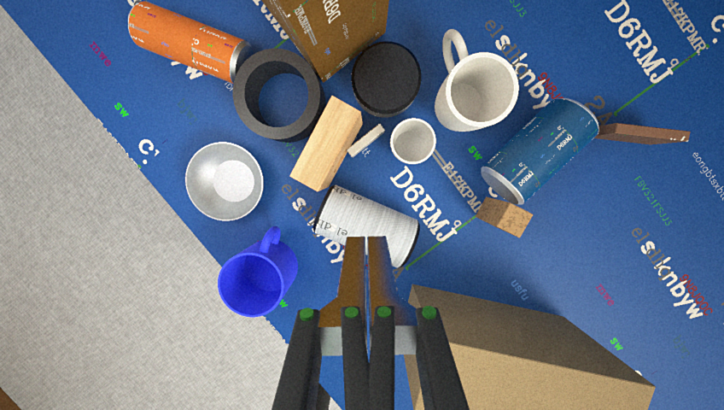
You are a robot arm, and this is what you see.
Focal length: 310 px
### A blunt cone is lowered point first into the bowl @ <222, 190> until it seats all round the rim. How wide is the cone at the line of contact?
9.7 centimetres

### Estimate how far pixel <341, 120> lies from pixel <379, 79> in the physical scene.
8.7 centimetres

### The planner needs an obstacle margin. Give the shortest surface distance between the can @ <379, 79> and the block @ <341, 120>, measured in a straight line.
1.5 centimetres

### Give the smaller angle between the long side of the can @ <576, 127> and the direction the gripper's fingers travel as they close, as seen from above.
44 deg

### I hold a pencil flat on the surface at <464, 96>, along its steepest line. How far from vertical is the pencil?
90 deg

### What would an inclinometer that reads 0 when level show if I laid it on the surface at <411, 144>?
0 deg

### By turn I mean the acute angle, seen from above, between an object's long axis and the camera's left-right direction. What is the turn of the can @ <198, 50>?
21 deg

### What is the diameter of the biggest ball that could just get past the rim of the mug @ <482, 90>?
6.6 centimetres

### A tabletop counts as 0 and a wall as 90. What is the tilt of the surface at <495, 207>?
90 deg

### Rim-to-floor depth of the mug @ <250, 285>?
7.3 centimetres

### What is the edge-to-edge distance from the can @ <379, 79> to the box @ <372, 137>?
1.1 centimetres

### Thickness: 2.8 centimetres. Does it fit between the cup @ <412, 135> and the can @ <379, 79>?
no

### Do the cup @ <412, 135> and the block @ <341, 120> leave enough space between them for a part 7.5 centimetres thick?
no

